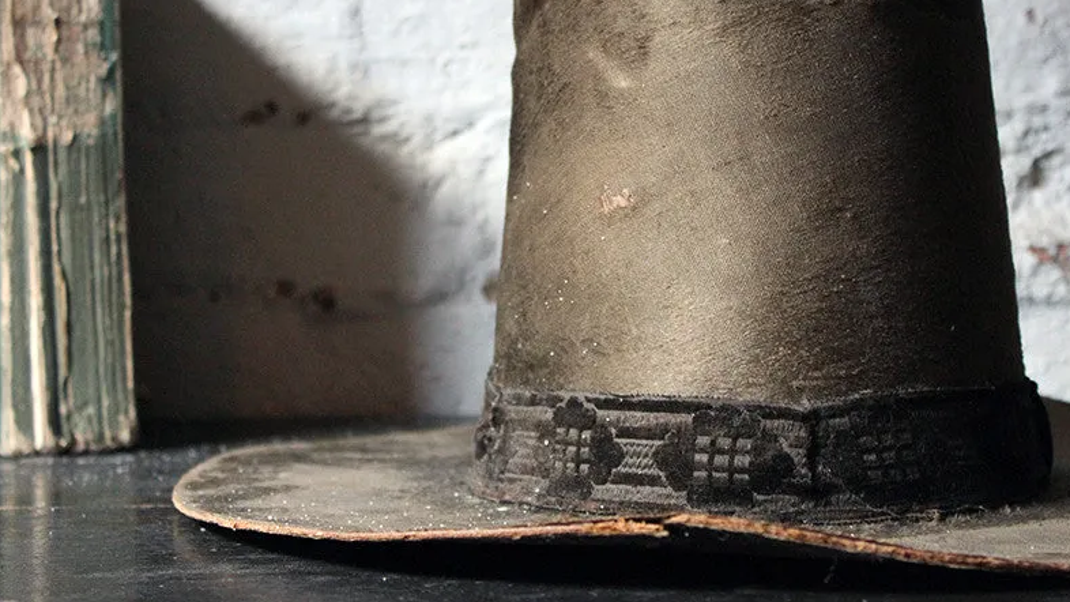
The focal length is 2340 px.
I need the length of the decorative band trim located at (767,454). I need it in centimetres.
18.3 cm
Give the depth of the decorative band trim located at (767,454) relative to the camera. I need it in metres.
0.735 m
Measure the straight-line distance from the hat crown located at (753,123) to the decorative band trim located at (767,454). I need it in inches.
4.2 in
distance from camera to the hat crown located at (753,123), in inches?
29.6 in
